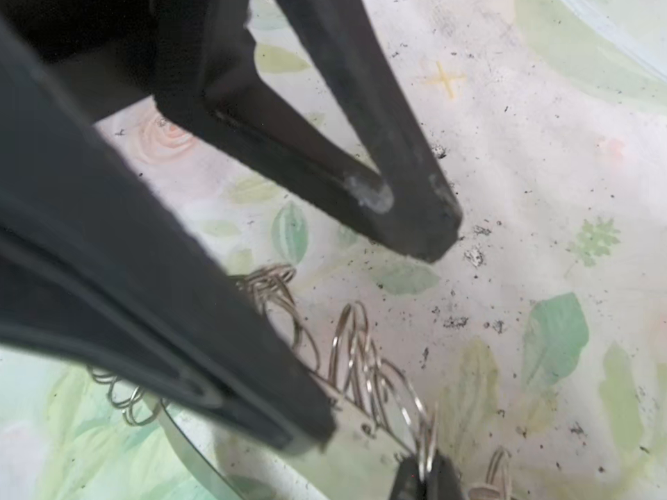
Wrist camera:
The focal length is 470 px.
point <471, 442> range from camera:
206 millimetres.
lens-to-point <660, 421> distance:
197 millimetres.
point <521, 230> depth value:
247 millimetres.
point <435, 251> distance to camera:
89 millimetres.
estimated depth of point <512, 473>:
199 millimetres.
